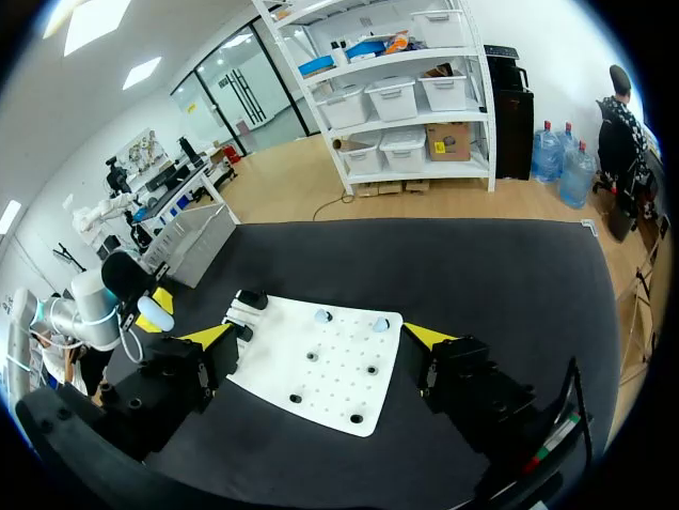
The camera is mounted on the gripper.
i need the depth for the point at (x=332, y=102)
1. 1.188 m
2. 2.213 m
1.

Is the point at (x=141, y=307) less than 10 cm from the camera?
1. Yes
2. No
2.

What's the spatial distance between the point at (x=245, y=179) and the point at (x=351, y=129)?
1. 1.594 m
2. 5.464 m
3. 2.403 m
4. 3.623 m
3.

